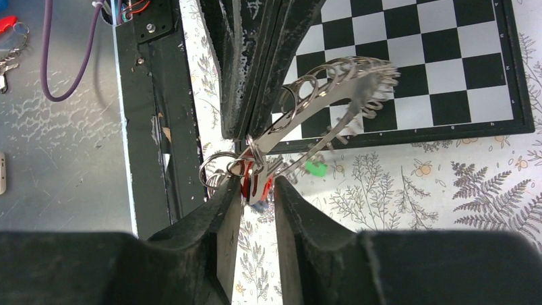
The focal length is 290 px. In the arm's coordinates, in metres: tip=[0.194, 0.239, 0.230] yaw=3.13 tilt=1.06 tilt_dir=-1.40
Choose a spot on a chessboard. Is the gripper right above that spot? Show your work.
Chessboard: at (435, 26)
Spot straight below the gripper: (257, 182)
Gap right in the image ≈ 0.142 m
Gap up in the image ≈ 0.176 m
Image right, in the arm's axes = (cos(yaw), sin(yaw)) = (cos(3.13), sin(3.13)) = (-1.000, 0.012)
Image up, in the arm's axes = (-sin(yaw), cos(yaw)) = (-0.012, -1.000)
Move = gap right × image right + gap up × image up = 0.142 × (-1.000, 0.012) + 0.176 × (-0.012, -1.000) = (-0.144, -0.174) m
Target = tip + move = (0.194, 0.239) + (-0.144, -0.174) = (0.050, 0.065) m
Distance to move = √((-0.144)² + (-0.174)²) = 0.226 m
Lined up (within 0.02 m)? 0.226 ≥ 0.02, so no
